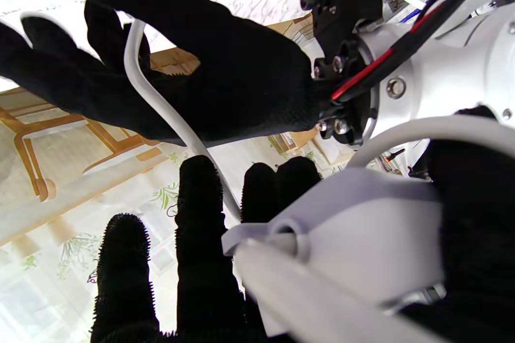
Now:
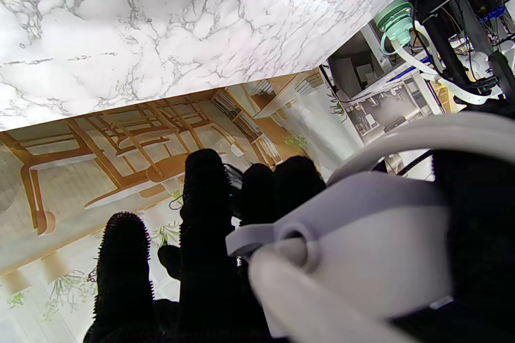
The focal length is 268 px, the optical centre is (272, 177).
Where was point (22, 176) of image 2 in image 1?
[17, 146]
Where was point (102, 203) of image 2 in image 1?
[100, 168]
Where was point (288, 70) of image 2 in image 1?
[277, 17]
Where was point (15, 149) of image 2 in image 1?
[5, 119]
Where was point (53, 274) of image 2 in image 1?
[61, 237]
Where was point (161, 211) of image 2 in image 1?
[160, 173]
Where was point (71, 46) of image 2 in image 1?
out of view
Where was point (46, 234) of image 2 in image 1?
[48, 200]
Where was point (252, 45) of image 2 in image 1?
out of view
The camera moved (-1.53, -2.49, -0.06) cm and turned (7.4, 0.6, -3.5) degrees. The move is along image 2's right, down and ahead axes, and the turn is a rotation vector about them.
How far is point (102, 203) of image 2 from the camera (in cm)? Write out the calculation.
In image 1: (100, 168)
Lens distortion: small
With the camera's turn undone = (100, 168) rotated by (-7.4, -0.6, 3.5) degrees = (96, 192)
Parallax in y = 192 - 203 = -11 px
Pixels from centre = 192 - 177 = 15 px
Depth = (focal length * move down - pixels from centre * move ahead) / parallax = (268 * (-2.49) - 15 * (-0.06)) / (-11) = (-667.32 - (-0.9)) / (-11) = -666.42 / (-11) = 60.6 cm
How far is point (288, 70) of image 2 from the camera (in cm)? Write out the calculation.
In image 1: (277, 17)
Lens distortion: small
With the camera's turn undone = (277, 17) rotated by (-7.4, -0.6, 3.5) degrees = (282, 61)
Parallax in y = 61 - 70 = -9 px, too small to triangulate
Depth by eye ~ 74.3 cm
